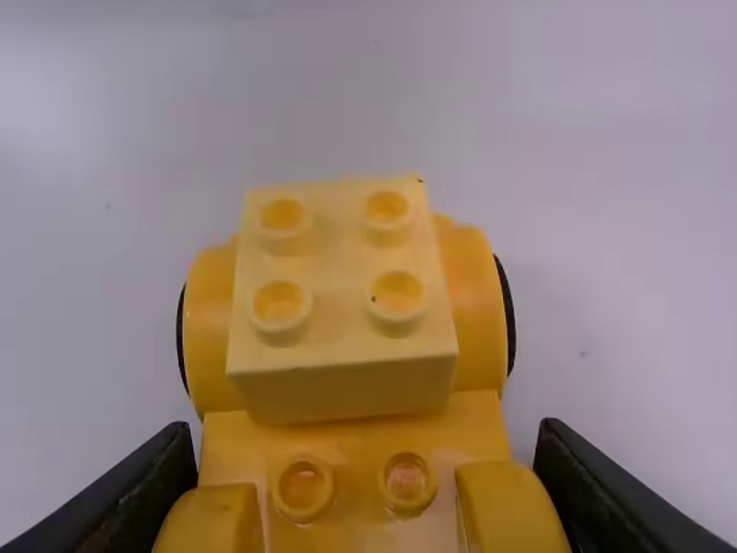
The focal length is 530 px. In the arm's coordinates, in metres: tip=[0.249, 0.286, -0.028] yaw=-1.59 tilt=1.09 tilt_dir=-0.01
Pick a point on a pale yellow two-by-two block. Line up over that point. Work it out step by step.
Pale yellow two-by-two block: pixel (341, 280)
Going straight down, the gripper lands at: (367, 453)
Gap right in the picture: about -0.002 m
Gap up in the picture: about 0.018 m
Picture right, in the arm's axes = (cos(yaw), sin(yaw)) = (cos(-1.59), sin(-1.59)) = (-0.019, -1.000)
Picture up, in the arm's axes = (-sin(yaw), cos(yaw)) = (1.000, -0.019)
Move = gap right * picture right + gap up * picture up = -0.002 * (-0.019, -1.000) + 0.018 * (1.000, -0.019) = (0.018, 0.002) m
New position = tip + move = (0.249, 0.286) + (0.018, 0.002) = (0.267, 0.288) m
Length of the move = sqrt(0.018^2 + 0.002^2) = 0.018 m
Lined up already (within 0.02 m)? 0.018 < 0.02, so yes
